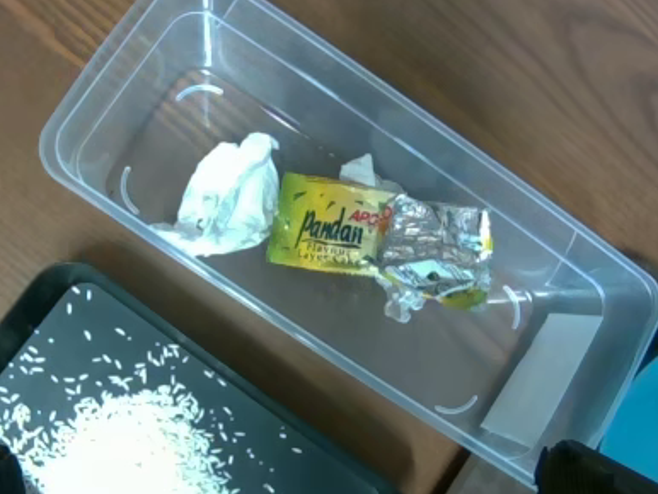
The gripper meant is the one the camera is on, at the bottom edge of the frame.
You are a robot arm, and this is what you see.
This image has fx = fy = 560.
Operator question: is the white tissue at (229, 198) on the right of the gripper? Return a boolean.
false
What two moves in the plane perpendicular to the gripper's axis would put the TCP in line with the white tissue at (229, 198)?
0.028m to the left, then 0.030m down
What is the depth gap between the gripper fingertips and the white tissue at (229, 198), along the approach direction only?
roughly 0.242m
